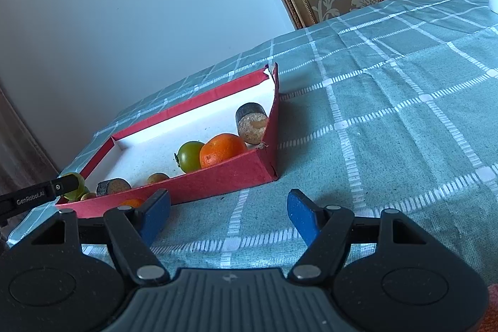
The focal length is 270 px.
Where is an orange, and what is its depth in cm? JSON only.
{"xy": [224, 146], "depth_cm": 23.0}
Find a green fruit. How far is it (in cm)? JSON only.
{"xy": [187, 159], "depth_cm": 26.1}
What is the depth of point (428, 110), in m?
0.18
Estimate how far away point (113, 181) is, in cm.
28.0
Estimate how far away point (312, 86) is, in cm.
32.0
